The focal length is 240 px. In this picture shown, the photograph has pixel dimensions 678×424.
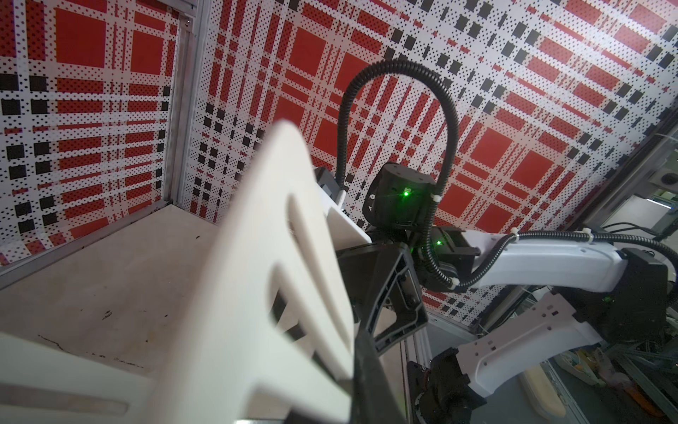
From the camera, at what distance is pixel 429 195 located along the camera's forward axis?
223mm

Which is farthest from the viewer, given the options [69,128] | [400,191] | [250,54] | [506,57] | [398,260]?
[250,54]

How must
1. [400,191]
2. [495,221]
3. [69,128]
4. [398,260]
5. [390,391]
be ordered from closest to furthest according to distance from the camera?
1. [390,391]
2. [398,260]
3. [400,191]
4. [69,128]
5. [495,221]

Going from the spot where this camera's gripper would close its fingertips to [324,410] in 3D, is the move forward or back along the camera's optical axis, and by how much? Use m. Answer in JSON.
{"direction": "back", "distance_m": 0.038}

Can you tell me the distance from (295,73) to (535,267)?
56.4 cm

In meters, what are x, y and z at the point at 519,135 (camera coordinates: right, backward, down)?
(0.403, -0.548, -0.158)

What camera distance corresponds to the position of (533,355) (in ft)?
1.175

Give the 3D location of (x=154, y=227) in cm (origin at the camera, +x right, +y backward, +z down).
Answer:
(-45.6, -57.1, 4.0)

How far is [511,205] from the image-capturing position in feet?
2.005

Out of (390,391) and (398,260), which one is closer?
(390,391)

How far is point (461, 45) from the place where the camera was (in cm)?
49.7

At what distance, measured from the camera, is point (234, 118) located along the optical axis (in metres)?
0.609

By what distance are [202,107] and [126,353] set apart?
0.511 m

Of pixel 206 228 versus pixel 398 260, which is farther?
pixel 206 228

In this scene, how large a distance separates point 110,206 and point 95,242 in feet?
0.307

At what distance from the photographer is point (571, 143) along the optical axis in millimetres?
541

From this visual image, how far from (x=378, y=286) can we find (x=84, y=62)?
570 mm

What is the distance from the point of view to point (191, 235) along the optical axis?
1.966 ft

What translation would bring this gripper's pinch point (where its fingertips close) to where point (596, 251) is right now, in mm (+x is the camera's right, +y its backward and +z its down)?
(302, -190, -4)

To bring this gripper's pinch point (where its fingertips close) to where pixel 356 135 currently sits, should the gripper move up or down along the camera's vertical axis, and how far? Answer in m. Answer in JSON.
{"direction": "up", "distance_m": 0.220}

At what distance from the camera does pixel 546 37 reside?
1.558 feet

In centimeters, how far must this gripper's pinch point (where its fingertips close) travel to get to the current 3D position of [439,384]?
45.0

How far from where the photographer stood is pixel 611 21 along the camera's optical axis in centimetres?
45.4

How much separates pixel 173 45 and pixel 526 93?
772 mm

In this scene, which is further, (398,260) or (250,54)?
(250,54)

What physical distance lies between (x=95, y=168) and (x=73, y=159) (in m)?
0.045

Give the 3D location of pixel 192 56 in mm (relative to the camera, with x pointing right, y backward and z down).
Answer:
(-347, -545, -327)
